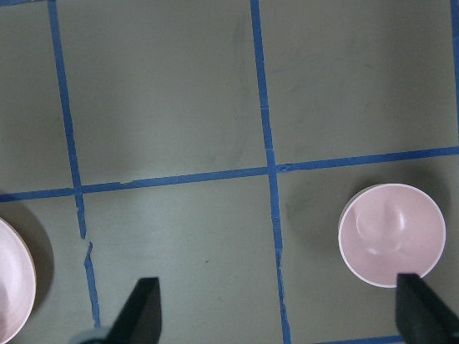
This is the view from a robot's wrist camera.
Quick one: fingertip distance to the small deep pink bowl seen at (x=391, y=235)? -> ~36.2 cm
